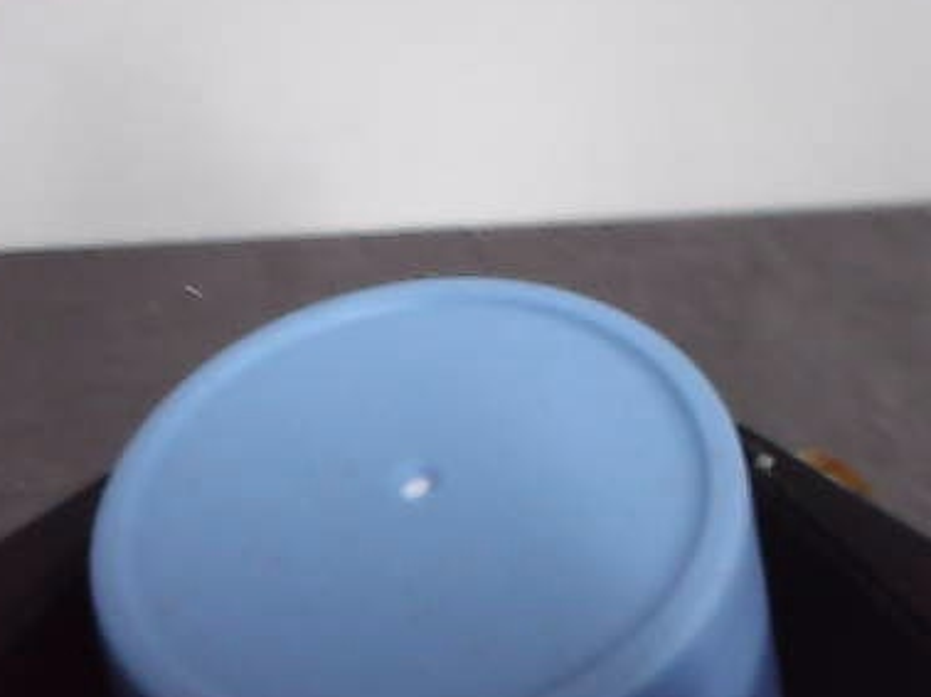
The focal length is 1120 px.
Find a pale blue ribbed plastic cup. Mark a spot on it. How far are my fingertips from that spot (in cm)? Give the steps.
Where the fingertips would meet: pixel (456, 468), depth ≈ 13.3 cm
Pale blue ribbed plastic cup: pixel (429, 562), depth ≈ 8.9 cm
Ahead = object depth − fingertip depth = 8.9 − 13.3 = -4.4 cm
Right of the fingertips ≈ -0.2 cm
Down from the fingertips ≈ -0.1 cm
Total distance = √(ahead² + right² + down²) = √((-4.4)² + (-0.2)² + (-0.1)²) = 4.4 cm
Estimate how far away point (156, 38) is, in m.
0.678
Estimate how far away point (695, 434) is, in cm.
9.6
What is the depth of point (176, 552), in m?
0.093
